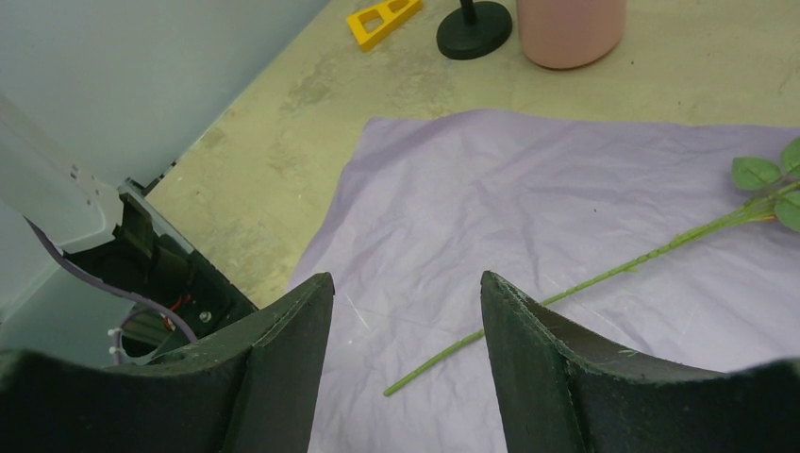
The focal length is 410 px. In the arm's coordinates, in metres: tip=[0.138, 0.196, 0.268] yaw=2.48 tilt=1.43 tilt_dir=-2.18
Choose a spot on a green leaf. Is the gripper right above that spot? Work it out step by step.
Green leaf: at (754, 170)
Going straight down, the gripper lands at: (507, 425)
Offset right in the image: about 0.238 m
Offset up in the image: about 0.176 m
Image right, in the arm's axes = (cos(yaw), sin(yaw)) = (cos(2.48), sin(2.48)) = (-0.789, 0.614)
Image up, in the arm's axes = (-sin(yaw), cos(yaw)) = (-0.614, -0.789)
Move = offset right * image right + offset up * image up = 0.238 * (-0.789, 0.614) + 0.176 * (-0.614, -0.789) = (-0.296, 0.007) m
New position = tip + move = (0.138, 0.196) + (-0.296, 0.007) = (-0.158, 0.203) m
Distance to move = sqrt((-0.296)^2 + 0.007^2) = 0.296 m
Lined up (within 0.02 m)? 0.296 >= 0.02, so no
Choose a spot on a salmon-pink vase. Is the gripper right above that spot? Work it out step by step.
Salmon-pink vase: at (571, 28)
Going straight down, the gripper lands at: (507, 425)
Offset right in the image: about 0.138 m
Offset up in the image: about 0.384 m
Image right, in the arm's axes = (cos(yaw), sin(yaw)) = (cos(2.48), sin(2.48)) = (-0.789, 0.614)
Image up, in the arm's axes = (-sin(yaw), cos(yaw)) = (-0.614, -0.789)
Move = offset right * image right + offset up * image up = 0.138 * (-0.789, 0.614) + 0.384 * (-0.614, -0.789) = (-0.345, -0.218) m
New position = tip + move = (0.138, 0.196) + (-0.345, -0.218) = (-0.207, -0.022) m
Distance to move = sqrt((-0.345)^2 + (-0.218)^2) = 0.408 m
Lined up (within 0.02 m)? 0.408 >= 0.02, so no
